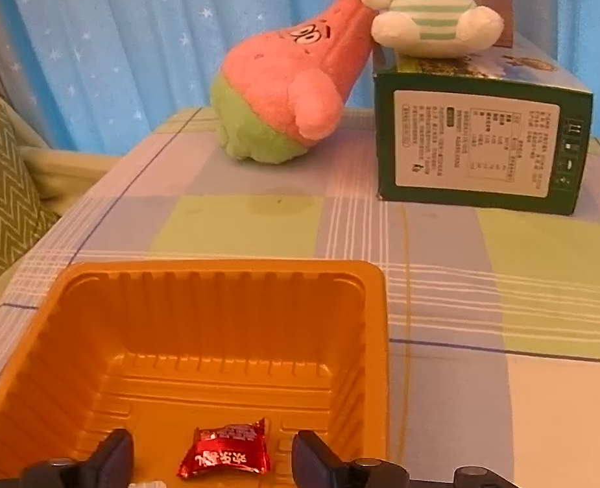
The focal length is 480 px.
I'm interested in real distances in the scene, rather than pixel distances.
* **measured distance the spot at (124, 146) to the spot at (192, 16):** 19 in.
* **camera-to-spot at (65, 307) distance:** 11 in.
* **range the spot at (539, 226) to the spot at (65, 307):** 16 in.
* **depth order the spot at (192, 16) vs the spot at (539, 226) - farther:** The spot at (192, 16).
